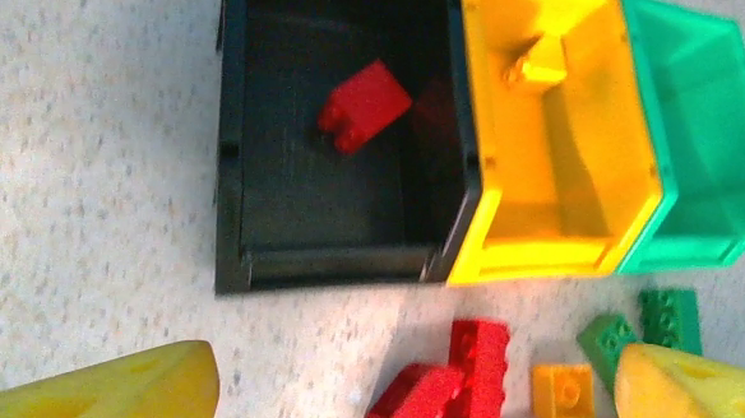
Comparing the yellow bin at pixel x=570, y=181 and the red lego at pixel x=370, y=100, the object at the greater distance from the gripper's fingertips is the yellow bin.
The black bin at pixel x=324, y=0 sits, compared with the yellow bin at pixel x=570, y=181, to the left in the photo.
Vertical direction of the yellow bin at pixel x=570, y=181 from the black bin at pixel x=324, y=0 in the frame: down
